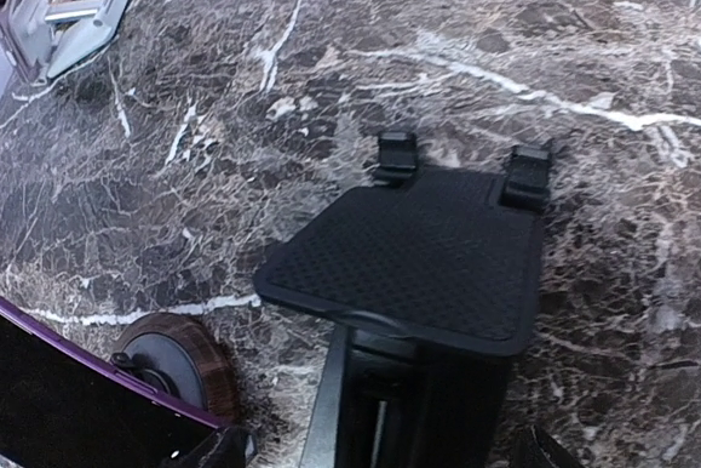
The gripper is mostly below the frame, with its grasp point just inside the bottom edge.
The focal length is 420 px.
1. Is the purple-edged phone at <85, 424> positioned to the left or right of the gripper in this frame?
left
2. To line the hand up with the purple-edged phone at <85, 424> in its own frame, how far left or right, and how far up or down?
4.3 inches to the left / 1.0 inches down
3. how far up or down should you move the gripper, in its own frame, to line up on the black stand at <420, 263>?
1.5 inches up
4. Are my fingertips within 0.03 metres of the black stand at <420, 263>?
no
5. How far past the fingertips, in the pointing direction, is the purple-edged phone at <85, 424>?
approximately 0.6 inches
